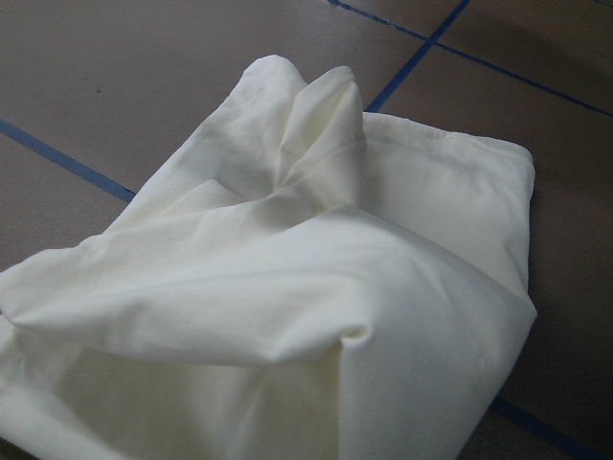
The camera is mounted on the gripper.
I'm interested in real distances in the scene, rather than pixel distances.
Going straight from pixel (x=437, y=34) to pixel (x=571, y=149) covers 22 cm.
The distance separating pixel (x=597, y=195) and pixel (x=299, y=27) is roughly 34 cm.
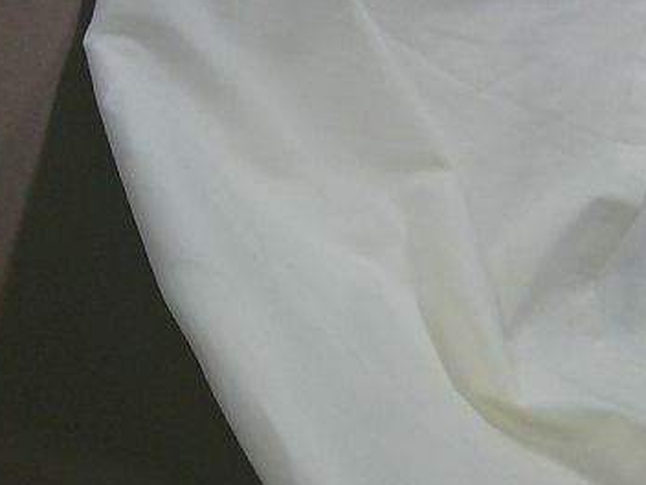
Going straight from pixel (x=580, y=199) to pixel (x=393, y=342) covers 14 cm.
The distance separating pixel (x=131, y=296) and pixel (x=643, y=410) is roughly 21 cm.
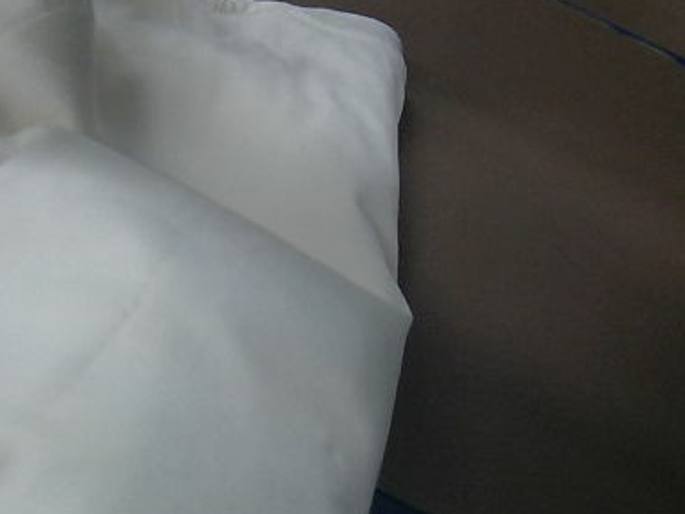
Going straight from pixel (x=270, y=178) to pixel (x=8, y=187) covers 10 cm.
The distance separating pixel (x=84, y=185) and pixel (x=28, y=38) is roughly 7 cm.
